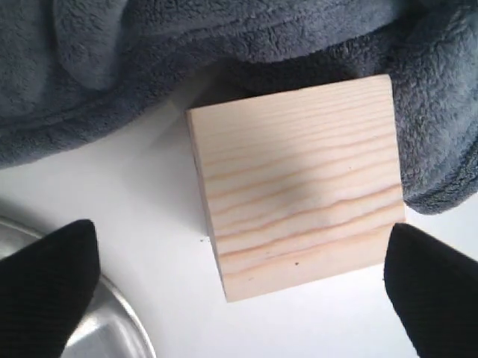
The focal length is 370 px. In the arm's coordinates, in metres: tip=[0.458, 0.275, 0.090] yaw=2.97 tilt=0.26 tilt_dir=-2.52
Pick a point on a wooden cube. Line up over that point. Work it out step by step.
Wooden cube: at (299, 187)
Spot straight below the gripper: (232, 244)
Offset right in the image ≈ 0.026 m
Offset up in the image ≈ 0.022 m
Image right, in the arm's axes = (cos(yaw), sin(yaw)) = (cos(2.97), sin(2.97)) = (-0.985, 0.171)
Image up, in the arm's axes = (-sin(yaw), cos(yaw)) = (-0.171, -0.985)
Move = offset right × image right + offset up × image up = 0.026 × (-0.985, 0.171) + 0.022 × (-0.171, -0.985) = (-0.029, -0.017) m
Target = tip + move = (0.458, 0.275) + (-0.029, -0.017) = (0.429, 0.258) m
Distance to move = √((-0.029)² + (-0.017)²) = 0.034 m
Lined up to begin with (within 0.02 m)? 0.034 ≥ 0.02, so no
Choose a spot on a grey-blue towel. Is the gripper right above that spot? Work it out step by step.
Grey-blue towel: at (150, 67)
Spot straight below the gripper: (232, 244)
Offset right in the image ≈ -0.030 m
Offset up in the image ≈ 0.069 m
Image right, in the arm's axes = (cos(yaw), sin(yaw)) = (cos(2.97), sin(2.97)) = (-0.985, 0.171)
Image up, in the arm's axes = (-sin(yaw), cos(yaw)) = (-0.171, -0.985)
Move = offset right × image right + offset up × image up = -0.030 × (-0.985, 0.171) + 0.069 × (-0.171, -0.985) = (0.018, -0.073) m
Target = tip + move = (0.458, 0.275) + (0.018, -0.073) = (0.476, 0.202) m
Distance to move = √(0.018² + (-0.073)²) = 0.075 m
Lined up (within 0.02 m)? 0.075 ≥ 0.02, so no
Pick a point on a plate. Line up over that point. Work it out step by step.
Plate: at (125, 328)
Spot straight below the gripper: (232, 244)
Offset right in the image ≈ -0.048 m
Offset up in the image ≈ -0.077 m
Image right, in the arm's axes = (cos(yaw), sin(yaw)) = (cos(2.97), sin(2.97)) = (-0.985, 0.171)
Image up, in the arm's axes = (-sin(yaw), cos(yaw)) = (-0.171, -0.985)
Move = offset right × image right + offset up × image up = -0.048 × (-0.985, 0.171) + (-0.077) × (-0.171, -0.985) = (0.060, 0.068) m
Target = tip + move = (0.458, 0.275) + (0.060, 0.068) = (0.518, 0.343) m
Distance to move = √(0.060² + 0.068²) = 0.091 m
Lined up to begin with (within 0.02 m)? 0.091 ≥ 0.02, so no
